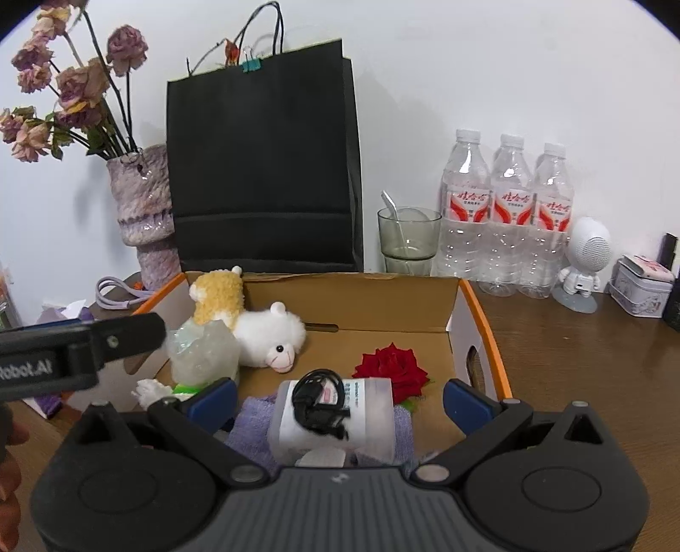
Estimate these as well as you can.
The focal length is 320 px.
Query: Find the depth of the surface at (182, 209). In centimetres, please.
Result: approx. 38.3 cm
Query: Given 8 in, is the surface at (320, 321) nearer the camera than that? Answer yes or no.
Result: no
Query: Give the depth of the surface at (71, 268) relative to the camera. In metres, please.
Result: approx. 0.667 m
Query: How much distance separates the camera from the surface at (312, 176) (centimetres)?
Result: approx. 33.2 cm
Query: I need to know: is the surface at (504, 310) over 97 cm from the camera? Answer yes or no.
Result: no
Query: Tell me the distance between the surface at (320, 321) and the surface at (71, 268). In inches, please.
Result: approx. 32.7 in
